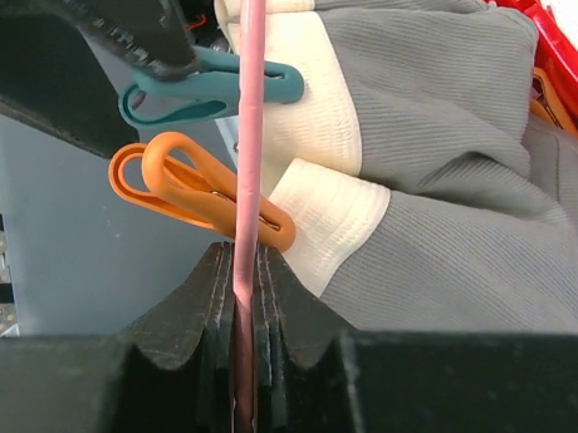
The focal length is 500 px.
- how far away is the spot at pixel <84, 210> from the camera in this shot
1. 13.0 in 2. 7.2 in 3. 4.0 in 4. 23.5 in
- 4
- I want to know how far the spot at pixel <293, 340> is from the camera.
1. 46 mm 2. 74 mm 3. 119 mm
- 2
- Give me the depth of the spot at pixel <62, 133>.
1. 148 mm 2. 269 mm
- 1
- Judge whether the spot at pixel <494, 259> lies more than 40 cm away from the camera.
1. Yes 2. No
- 2
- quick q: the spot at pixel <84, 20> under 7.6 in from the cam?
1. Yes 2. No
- 1
